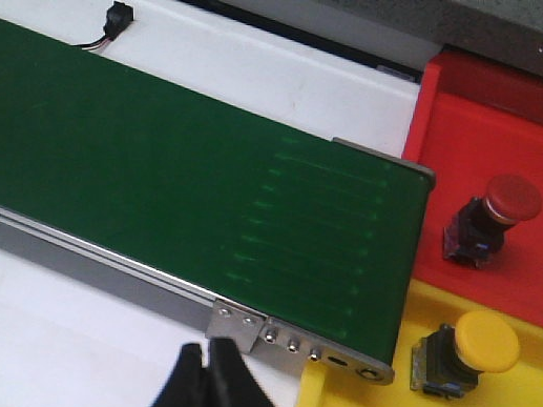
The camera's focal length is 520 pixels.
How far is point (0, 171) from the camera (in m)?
0.345
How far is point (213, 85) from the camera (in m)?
0.494
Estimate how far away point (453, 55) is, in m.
0.485
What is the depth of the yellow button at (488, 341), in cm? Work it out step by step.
Physical span ≈ 3.7 cm
Edge pixels: (456, 341), (518, 341)
Apparent span = 518 - 456 = 62 px
Distance = focal length · physical span / apparent span = 520 · 3.7 / 62 = 31.0 cm
